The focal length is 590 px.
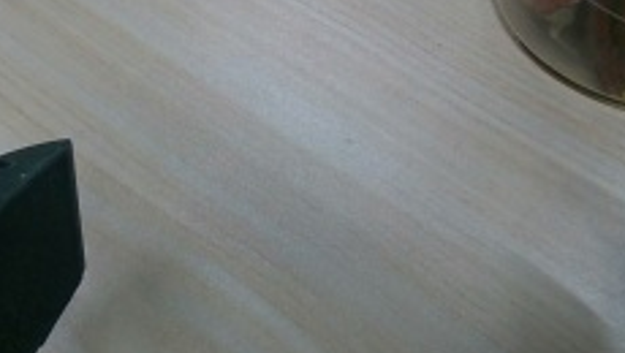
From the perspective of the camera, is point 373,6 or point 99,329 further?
point 373,6

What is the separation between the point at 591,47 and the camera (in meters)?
0.119

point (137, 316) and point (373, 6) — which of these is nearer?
point (137, 316)

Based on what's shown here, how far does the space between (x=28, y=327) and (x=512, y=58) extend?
110mm

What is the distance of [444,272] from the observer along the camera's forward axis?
109 millimetres

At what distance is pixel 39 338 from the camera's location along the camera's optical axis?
73mm

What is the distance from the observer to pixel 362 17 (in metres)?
0.138

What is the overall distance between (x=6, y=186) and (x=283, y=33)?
0.082m

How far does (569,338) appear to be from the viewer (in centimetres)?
10.5

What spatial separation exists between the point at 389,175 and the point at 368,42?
35mm

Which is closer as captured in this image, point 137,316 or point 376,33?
point 137,316

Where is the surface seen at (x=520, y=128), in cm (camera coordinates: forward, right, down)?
(12.4, 4.4, -1.0)

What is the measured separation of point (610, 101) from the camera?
0.128 meters

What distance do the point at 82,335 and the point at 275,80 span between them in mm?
63

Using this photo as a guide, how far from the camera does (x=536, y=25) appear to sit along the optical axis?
12.6 centimetres

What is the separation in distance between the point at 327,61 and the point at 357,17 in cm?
1.5

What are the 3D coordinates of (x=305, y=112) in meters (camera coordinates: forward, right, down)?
(0.124, -0.001, -0.014)

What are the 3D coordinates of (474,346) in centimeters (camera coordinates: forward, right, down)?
(10.3, 2.7, 2.8)

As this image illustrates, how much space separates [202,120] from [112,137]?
0.018 meters

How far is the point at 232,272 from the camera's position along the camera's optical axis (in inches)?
4.23

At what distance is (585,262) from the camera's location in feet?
0.365
